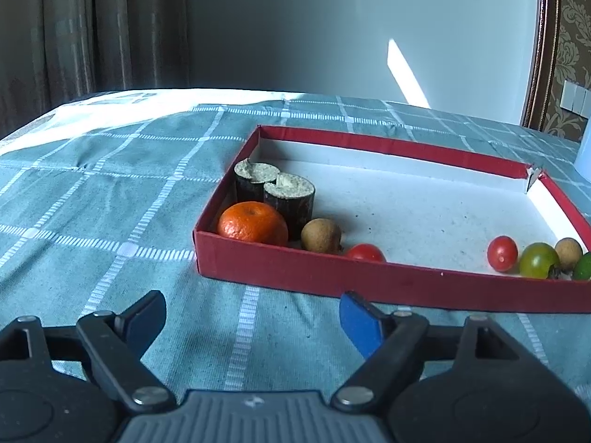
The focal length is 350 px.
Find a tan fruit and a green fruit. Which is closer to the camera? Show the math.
Tan fruit: at (322, 235), depth ≈ 20.7 cm
Green fruit: at (539, 260), depth ≈ 17.5 cm
Depths: 17.5 < 20.7
Answer: green fruit
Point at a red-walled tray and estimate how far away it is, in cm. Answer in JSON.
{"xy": [409, 180], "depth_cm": 31.4}
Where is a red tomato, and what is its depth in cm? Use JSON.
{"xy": [503, 249], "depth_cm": 19.7}
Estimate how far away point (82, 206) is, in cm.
26.9
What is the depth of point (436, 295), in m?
0.174
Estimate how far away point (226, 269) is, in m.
0.194
